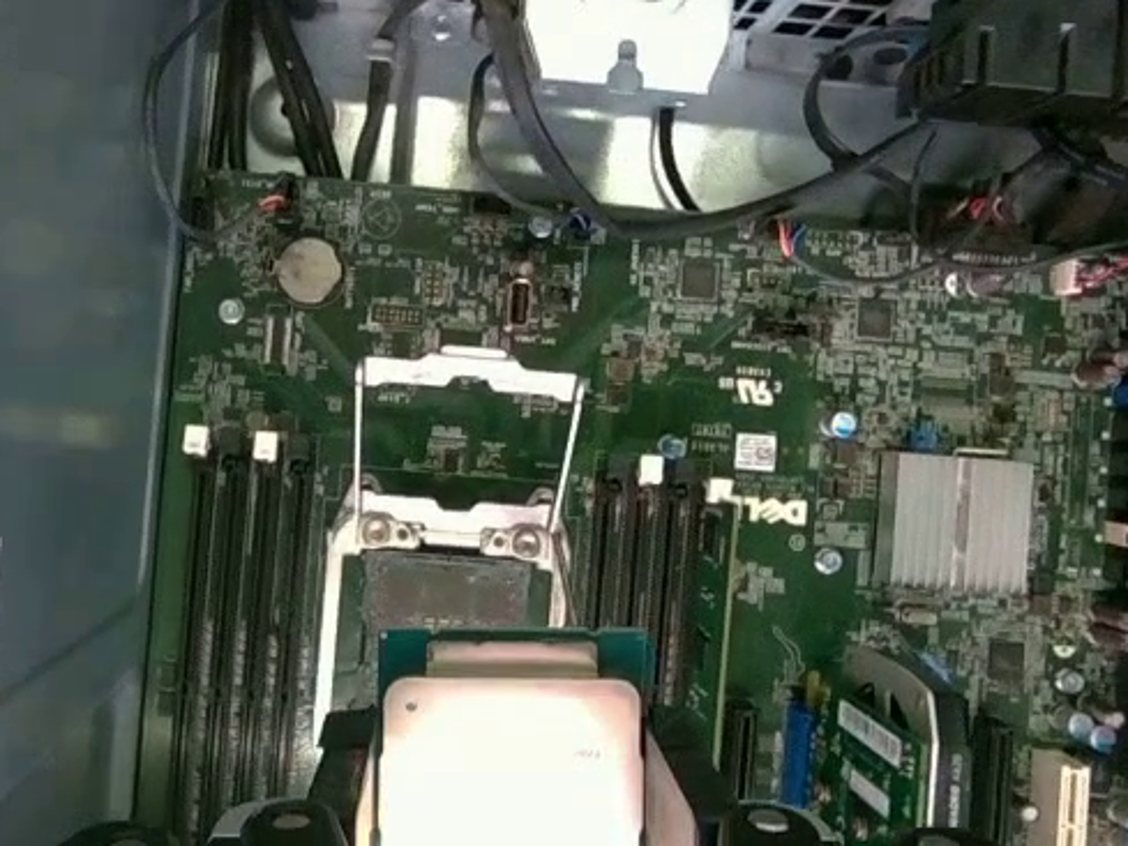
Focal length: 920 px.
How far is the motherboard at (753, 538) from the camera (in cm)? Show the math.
Physical size ≈ 30.1 cm
Endpoints: (161, 506), (1103, 557)
Apparent size = √((1103 − 161)² + (557 − 506)²) = 943 px
Depth = focal length × physical size / apparent size = 920 × 30.1 / 943 = 29.4 cm
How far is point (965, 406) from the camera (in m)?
0.293
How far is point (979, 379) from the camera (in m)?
0.294
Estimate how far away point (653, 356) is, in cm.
29.1
